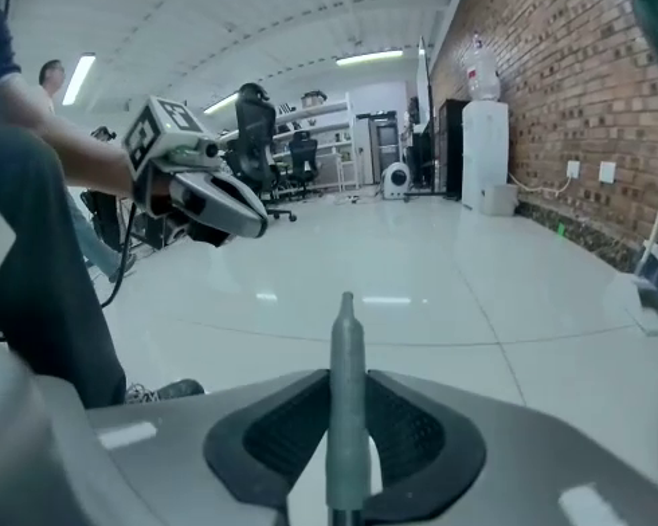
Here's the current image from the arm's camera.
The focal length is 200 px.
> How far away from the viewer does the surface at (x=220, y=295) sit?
27.3 in
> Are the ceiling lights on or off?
They're switched on
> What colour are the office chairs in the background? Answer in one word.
Black
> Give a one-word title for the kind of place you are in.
Workshop
